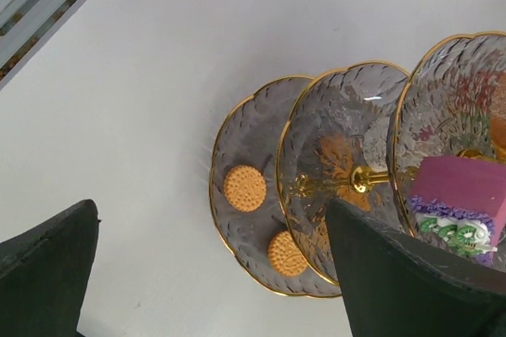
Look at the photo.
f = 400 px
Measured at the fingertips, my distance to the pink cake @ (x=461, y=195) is 5.5 in.
